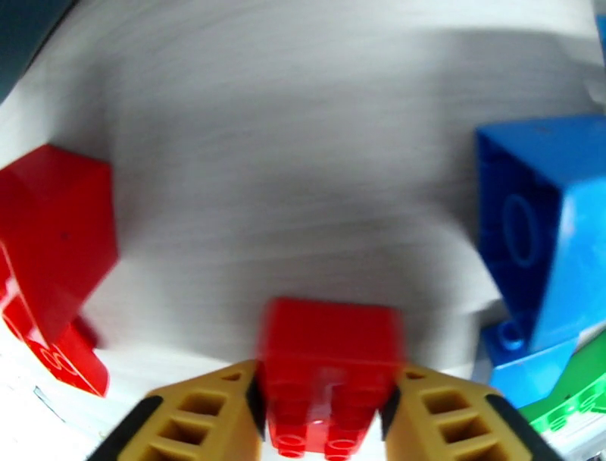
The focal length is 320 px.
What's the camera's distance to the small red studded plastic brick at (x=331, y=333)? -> 7.0 centimetres or so.
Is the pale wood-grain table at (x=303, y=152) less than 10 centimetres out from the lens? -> yes
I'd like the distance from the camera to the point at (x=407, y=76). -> About 5.1 centimetres from the camera.
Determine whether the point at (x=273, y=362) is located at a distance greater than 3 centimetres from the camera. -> yes
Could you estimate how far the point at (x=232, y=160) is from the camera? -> I'd say 6.2 centimetres.
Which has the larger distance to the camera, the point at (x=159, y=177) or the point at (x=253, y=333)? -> The point at (x=253, y=333) is further away.
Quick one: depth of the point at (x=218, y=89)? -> About 5.5 centimetres.
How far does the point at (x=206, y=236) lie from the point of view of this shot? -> 7.1 centimetres from the camera.
